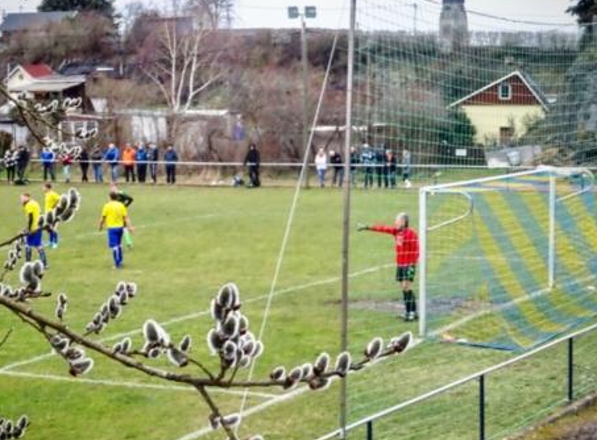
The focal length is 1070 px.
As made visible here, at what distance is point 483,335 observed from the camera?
677 inches

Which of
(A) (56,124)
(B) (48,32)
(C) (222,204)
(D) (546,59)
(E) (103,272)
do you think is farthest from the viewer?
(B) (48,32)

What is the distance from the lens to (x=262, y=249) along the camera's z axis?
1073 inches

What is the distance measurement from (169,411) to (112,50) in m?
53.1

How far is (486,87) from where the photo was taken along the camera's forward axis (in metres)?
14.3

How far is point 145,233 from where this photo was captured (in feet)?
99.8

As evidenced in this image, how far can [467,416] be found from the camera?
42.3ft

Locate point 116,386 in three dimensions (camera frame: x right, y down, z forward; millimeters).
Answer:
(-2480, 2273, 14573)

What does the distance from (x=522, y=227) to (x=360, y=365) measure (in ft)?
63.4

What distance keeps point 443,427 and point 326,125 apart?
36216 millimetres

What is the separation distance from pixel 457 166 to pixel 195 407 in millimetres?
4617

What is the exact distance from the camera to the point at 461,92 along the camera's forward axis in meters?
13.9

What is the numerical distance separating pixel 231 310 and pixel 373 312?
15962 millimetres

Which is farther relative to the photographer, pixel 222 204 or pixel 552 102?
pixel 222 204

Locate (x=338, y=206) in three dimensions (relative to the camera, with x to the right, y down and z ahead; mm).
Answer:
(1373, -481, 37389)

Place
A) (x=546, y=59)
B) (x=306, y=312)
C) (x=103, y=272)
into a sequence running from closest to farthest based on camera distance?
1. (x=546, y=59)
2. (x=306, y=312)
3. (x=103, y=272)

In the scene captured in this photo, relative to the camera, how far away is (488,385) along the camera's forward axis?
14465mm

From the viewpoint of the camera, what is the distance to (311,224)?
105 feet

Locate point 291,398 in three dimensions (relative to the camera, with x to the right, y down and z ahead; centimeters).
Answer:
(-9, 233, 1401)

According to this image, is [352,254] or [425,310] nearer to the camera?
[425,310]

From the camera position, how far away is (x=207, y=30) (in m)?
60.3

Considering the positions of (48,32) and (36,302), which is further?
(48,32)

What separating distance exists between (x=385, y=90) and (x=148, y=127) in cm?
4327
